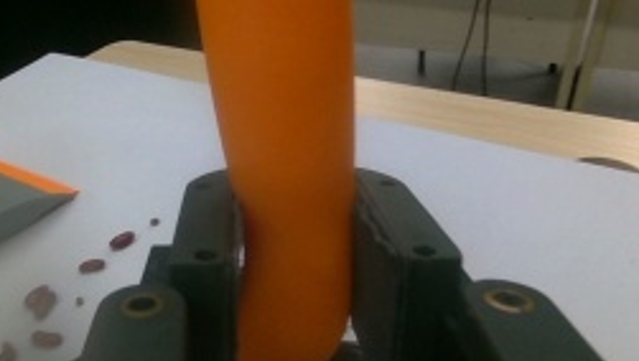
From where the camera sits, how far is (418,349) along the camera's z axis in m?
0.078

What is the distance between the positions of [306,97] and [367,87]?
17.47 inches

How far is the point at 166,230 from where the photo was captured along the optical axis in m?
0.336

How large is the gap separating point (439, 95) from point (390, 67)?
1434 millimetres

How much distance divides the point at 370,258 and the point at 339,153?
0.017 m

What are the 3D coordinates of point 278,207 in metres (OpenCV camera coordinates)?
(-0.007, 0.004, 0.087)

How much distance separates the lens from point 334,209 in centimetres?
9.0

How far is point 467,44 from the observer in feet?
4.865

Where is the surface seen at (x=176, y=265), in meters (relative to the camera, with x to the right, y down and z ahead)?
(-0.018, 0.011, 0.069)

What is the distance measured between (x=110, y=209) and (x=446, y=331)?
1.048 feet

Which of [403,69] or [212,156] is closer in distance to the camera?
[212,156]

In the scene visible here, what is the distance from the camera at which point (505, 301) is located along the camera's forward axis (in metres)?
0.074

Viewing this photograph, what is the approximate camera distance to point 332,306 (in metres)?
0.093

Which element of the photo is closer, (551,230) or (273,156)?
(273,156)

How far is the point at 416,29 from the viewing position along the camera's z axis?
4.997ft

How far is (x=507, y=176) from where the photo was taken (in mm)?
367

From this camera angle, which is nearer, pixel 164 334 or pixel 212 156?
pixel 164 334
